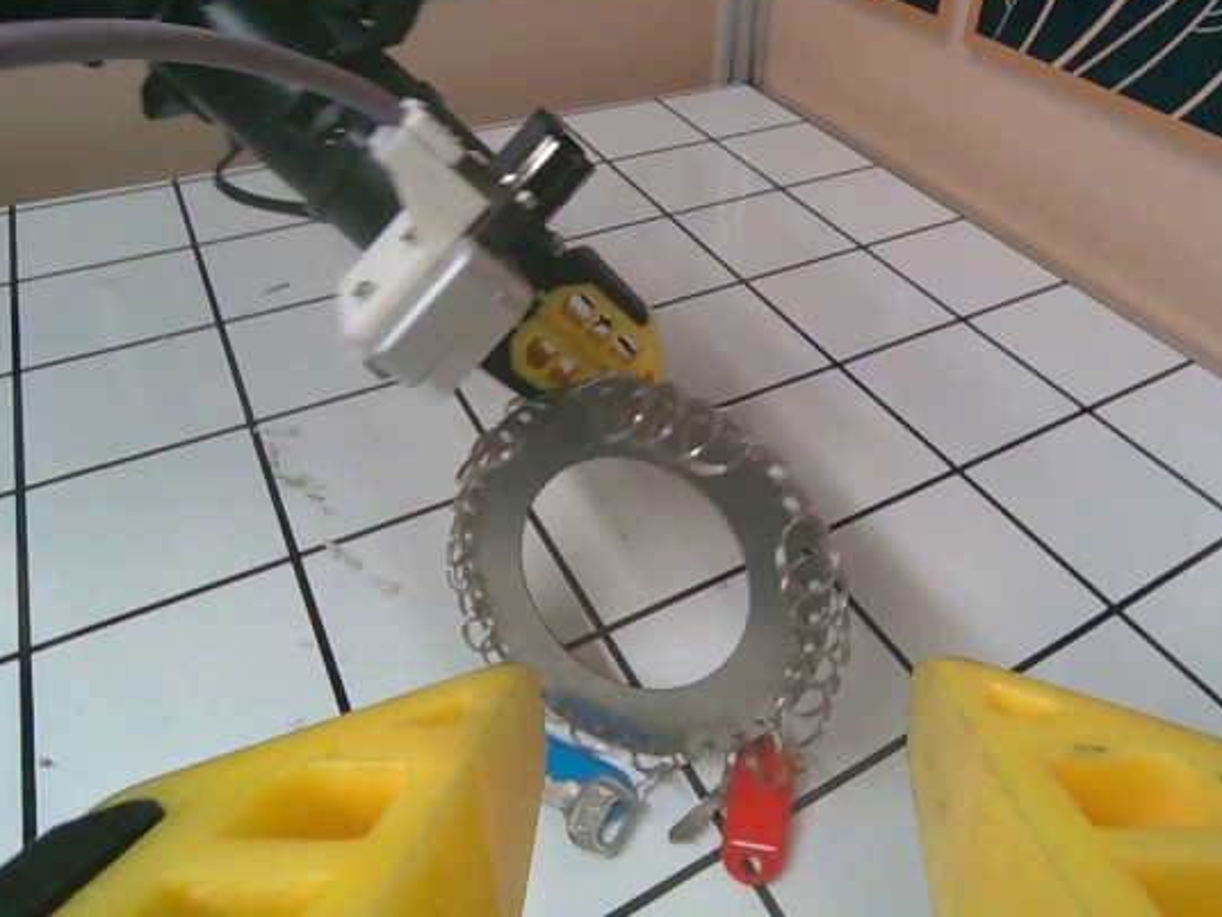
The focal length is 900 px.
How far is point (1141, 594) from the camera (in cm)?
40.0
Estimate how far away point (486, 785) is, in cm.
7.4
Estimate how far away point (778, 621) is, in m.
0.272
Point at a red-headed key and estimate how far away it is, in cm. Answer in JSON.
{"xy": [762, 781], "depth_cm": 30.9}
